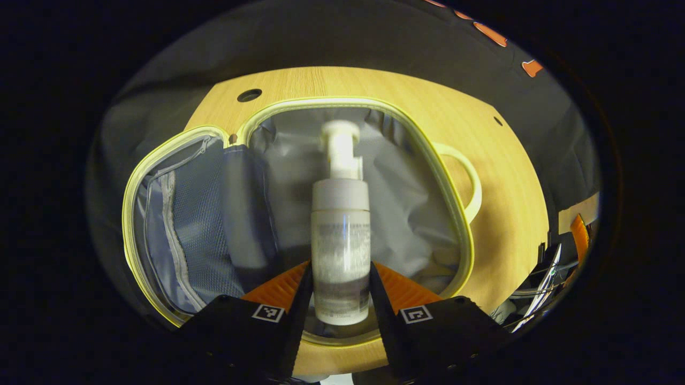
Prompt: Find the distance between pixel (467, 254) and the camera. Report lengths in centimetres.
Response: 12.7

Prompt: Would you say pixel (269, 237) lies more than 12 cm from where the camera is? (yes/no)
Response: Yes

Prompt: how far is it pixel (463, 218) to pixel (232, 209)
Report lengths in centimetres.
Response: 21.9

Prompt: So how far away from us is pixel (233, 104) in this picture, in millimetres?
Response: 250

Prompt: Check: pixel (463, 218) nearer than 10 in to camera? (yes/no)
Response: Yes

